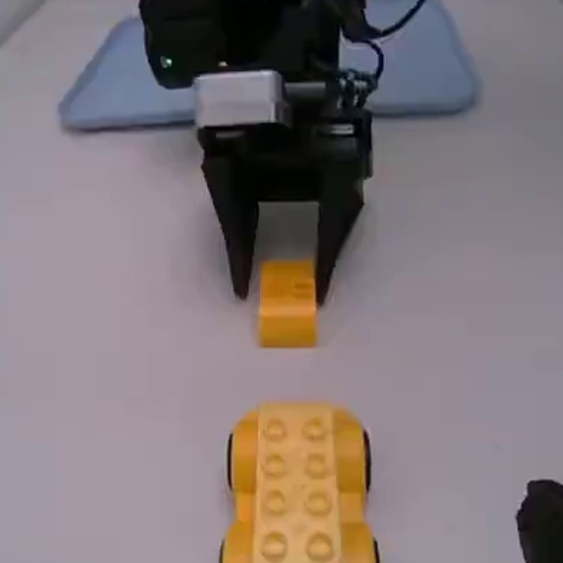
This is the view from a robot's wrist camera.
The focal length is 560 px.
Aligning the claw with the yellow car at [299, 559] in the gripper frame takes 1.7 cm to the right and 8.9 cm down.
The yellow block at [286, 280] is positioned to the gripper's right.
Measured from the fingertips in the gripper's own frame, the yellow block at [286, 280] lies 2.1 cm to the right, 5.3 cm down and 22.6 cm forward.
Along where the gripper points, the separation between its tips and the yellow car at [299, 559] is 6.5 cm.
